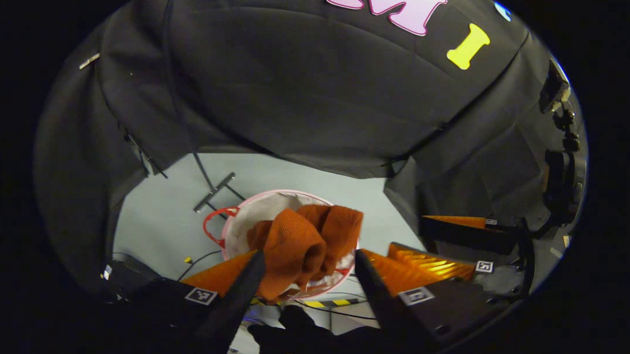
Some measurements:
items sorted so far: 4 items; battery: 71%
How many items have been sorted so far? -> 4 items
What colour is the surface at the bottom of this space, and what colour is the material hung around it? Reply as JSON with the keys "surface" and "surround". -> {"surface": "pale grey", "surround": "black"}
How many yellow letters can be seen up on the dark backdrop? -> Just one
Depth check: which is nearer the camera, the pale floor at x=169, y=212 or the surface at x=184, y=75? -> surface at x=184, y=75
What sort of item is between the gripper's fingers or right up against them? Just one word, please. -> cloth
